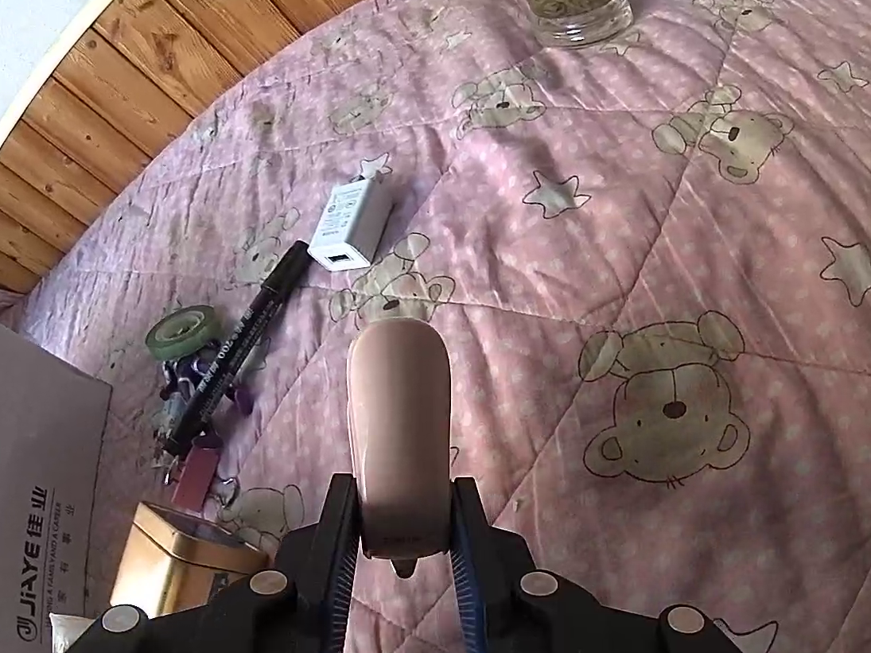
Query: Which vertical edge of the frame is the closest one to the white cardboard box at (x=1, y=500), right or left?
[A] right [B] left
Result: B
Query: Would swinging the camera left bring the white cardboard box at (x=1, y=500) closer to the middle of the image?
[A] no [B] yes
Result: B
